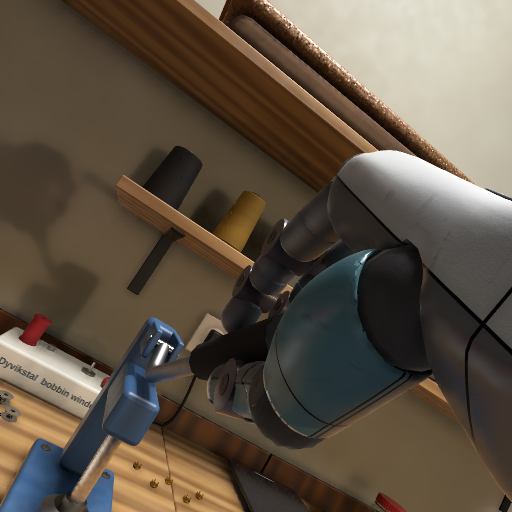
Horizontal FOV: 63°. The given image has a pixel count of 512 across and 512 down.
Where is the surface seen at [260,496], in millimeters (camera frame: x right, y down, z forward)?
(8, 408, 703)

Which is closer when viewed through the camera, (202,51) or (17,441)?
(17,441)

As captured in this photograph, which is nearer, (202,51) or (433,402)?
(202,51)

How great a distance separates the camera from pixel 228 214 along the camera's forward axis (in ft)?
2.34

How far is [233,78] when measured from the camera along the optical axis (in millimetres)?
680

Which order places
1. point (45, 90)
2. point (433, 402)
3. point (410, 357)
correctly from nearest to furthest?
point (410, 357) → point (45, 90) → point (433, 402)

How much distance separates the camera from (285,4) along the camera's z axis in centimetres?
89.8

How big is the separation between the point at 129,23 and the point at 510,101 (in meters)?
0.95

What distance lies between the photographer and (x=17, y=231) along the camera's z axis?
74.7 cm

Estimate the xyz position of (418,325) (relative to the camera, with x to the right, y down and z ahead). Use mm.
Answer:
(35, 15, 89)

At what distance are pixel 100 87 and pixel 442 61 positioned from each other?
80.3cm

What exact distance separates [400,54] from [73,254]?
85.8 cm

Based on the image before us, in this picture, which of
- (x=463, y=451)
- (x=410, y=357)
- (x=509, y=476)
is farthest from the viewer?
(x=463, y=451)

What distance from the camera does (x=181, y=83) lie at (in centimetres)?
80.3

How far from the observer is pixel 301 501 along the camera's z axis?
0.81 meters

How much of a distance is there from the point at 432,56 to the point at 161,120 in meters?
0.68

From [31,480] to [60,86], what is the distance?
0.67 m

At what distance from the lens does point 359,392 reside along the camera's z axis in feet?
0.34

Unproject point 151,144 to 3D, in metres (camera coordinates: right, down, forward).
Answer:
(-0.206, -0.220, 0.815)

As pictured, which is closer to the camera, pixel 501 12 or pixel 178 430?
pixel 178 430

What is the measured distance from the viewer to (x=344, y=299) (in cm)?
9.9

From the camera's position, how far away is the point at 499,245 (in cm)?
7.9

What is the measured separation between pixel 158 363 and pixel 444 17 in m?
1.08
